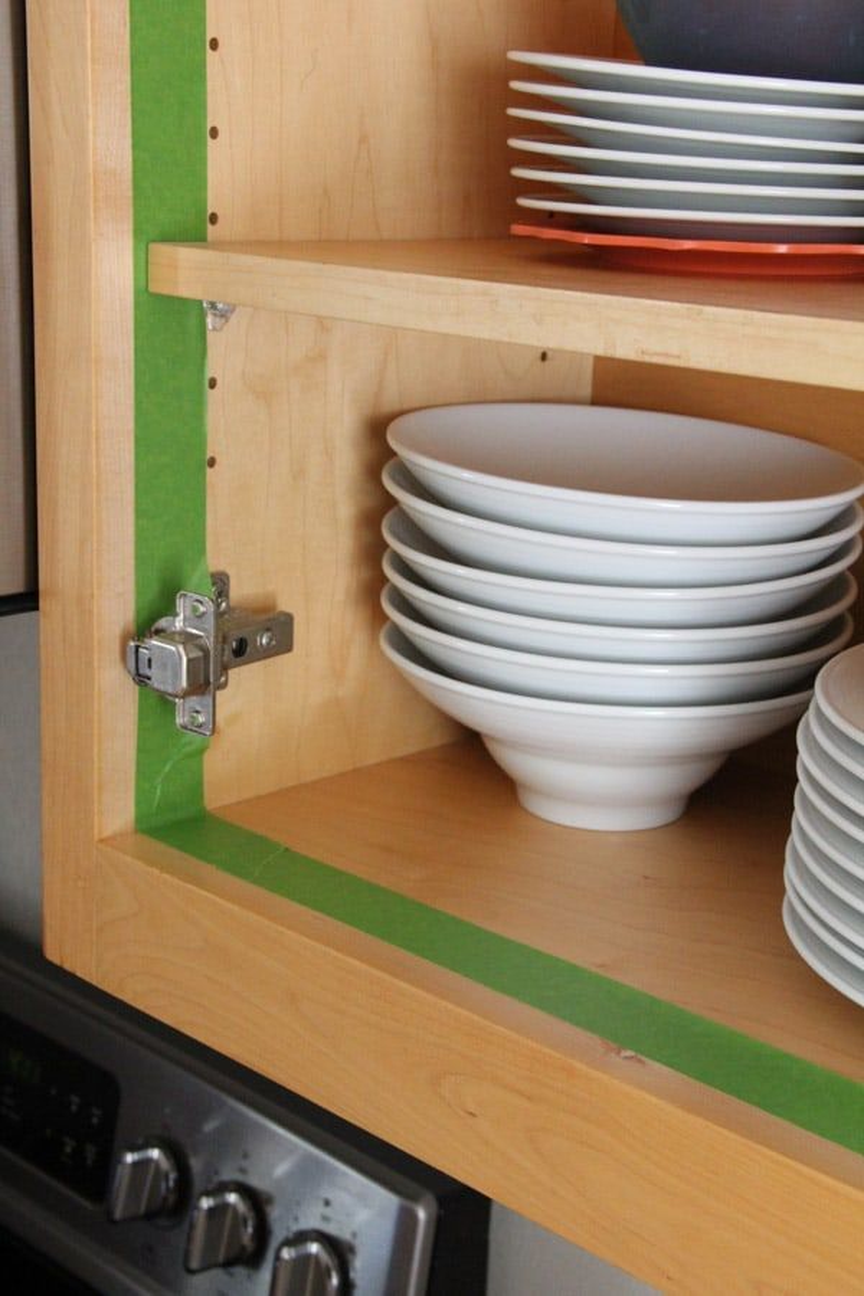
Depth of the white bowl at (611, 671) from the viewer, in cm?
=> 94.8
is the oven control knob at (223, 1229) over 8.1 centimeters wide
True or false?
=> false
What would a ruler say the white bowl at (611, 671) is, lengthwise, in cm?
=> 16.1
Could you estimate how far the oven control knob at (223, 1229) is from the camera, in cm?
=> 118.7
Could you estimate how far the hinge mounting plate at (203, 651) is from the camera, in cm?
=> 97.5
